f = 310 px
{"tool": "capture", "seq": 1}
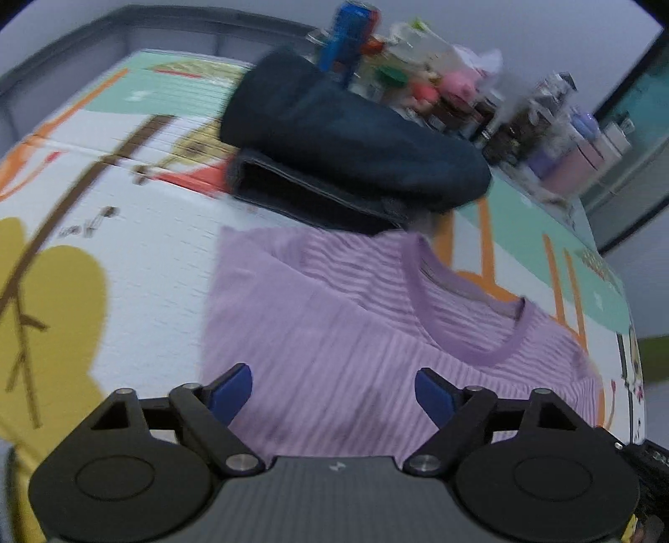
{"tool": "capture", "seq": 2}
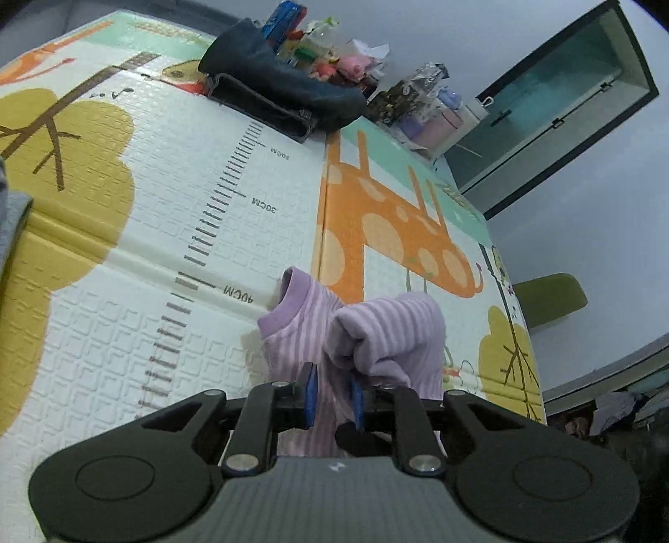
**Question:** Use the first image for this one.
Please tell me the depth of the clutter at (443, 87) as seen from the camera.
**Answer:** 45.7 centimeters

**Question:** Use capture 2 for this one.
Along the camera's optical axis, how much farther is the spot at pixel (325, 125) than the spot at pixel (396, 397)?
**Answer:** 36.8 centimeters

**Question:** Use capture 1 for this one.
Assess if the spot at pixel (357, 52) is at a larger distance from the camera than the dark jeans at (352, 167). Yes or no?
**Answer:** Yes

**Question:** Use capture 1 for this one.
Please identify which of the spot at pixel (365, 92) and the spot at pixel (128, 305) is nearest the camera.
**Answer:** The spot at pixel (128, 305)

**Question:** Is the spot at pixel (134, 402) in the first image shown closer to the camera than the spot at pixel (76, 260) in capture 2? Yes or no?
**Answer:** Yes

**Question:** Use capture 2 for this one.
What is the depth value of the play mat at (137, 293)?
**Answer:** 19.4 centimeters

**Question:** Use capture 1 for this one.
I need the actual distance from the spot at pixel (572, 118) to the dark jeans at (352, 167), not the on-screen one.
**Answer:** 57.6 centimeters

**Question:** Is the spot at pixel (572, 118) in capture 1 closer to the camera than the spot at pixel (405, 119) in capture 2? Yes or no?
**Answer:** Yes

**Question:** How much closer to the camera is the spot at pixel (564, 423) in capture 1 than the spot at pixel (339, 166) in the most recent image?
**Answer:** 38.7 centimeters

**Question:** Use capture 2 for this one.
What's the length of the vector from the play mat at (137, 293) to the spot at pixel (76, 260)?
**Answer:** 5.8 centimeters

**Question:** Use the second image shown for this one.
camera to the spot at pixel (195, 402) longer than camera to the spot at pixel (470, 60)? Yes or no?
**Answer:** No

